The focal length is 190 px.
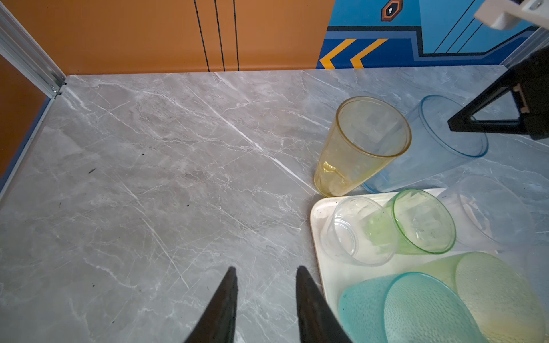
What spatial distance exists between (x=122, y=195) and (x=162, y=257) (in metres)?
0.117

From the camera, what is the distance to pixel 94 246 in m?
0.267

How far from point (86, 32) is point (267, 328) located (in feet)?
1.910

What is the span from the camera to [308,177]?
1.107ft

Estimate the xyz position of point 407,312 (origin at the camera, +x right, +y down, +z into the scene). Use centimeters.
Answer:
(11.1, 10.7, 15.3)

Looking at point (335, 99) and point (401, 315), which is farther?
point (335, 99)

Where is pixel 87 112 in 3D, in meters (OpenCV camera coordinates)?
(-0.349, -0.101, 0.373)

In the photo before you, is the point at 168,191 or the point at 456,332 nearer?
the point at 456,332

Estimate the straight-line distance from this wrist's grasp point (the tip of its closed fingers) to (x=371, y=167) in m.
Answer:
0.173

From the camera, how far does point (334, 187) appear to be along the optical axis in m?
0.282

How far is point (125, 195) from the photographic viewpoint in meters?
0.302

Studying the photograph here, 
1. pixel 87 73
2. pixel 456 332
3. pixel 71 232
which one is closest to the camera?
pixel 456 332

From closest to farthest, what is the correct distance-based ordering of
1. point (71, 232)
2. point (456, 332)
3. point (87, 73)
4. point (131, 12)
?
point (456, 332) < point (71, 232) < point (131, 12) < point (87, 73)

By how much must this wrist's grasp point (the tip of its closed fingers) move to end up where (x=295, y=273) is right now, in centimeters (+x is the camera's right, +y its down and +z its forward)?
(3.9, 8.6, 17.3)

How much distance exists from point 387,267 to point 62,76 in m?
0.734

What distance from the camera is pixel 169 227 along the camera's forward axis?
284 mm

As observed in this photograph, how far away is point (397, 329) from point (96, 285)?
0.334 metres

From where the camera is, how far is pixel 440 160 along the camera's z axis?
22.2cm

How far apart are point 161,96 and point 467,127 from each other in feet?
1.644

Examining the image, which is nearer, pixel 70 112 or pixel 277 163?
pixel 277 163

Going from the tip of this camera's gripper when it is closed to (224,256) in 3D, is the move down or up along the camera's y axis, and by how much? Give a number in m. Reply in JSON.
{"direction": "down", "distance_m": 0.066}

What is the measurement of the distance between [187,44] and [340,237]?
47.0cm

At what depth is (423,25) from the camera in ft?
1.491

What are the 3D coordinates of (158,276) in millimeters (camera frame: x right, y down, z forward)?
(-144, 134, 255)

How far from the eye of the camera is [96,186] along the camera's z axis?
0.306 metres

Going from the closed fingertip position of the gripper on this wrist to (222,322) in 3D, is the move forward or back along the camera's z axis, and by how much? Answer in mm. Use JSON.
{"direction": "back", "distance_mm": 31}

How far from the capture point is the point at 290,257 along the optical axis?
27.6 cm
